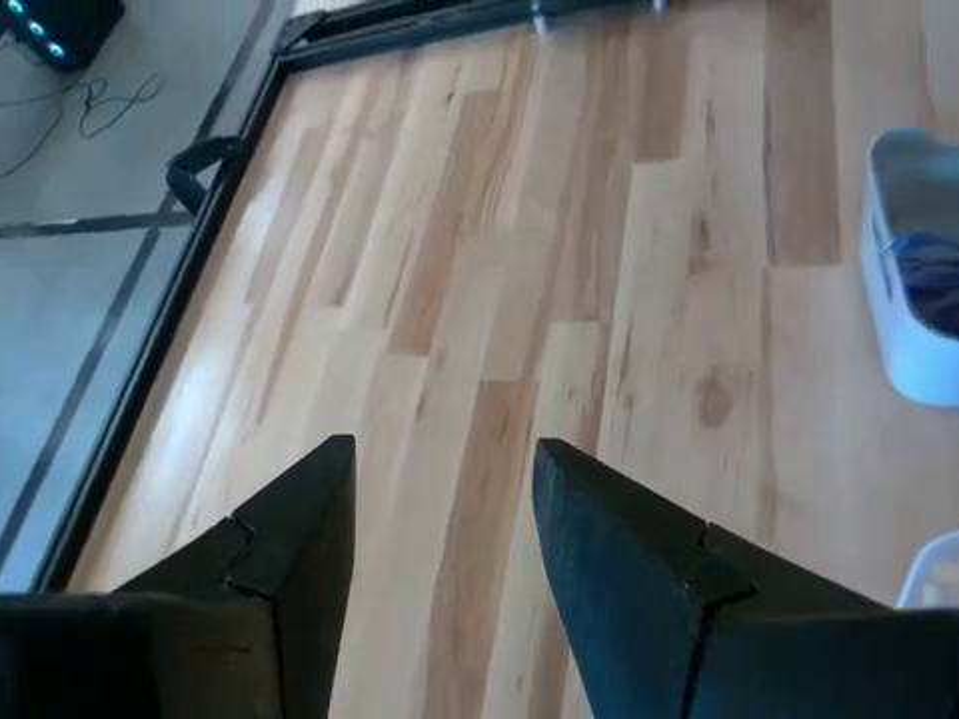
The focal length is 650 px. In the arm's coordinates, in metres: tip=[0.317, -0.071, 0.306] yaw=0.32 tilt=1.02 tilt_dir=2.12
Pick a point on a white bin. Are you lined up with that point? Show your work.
White bin: at (944, 188)
Where the gripper would land if it went straight down: below the picture
Error right in the picture ≈ 0.240 m
Error up in the picture ≈ 0.249 m
Picture right, in the arm's axes = (cos(yaw), sin(yaw)) = (cos(0.32), sin(0.32)) = (0.949, 0.315)
Picture up, in the arm's axes = (-sin(yaw), cos(yaw)) = (-0.315, 0.949)
Move = error right × picture right + error up × picture up = 0.240 × (0.949, 0.315) + 0.249 × (-0.315, 0.949) = (0.149, 0.312) m
Target = tip + move = (0.317, -0.071) + (0.149, 0.312) = (0.466, 0.241) m
Length of the move = √(0.149² + 0.312²) = 0.346 m
Lined up (within 0.02 m)? 0.346 ≥ 0.02, so no
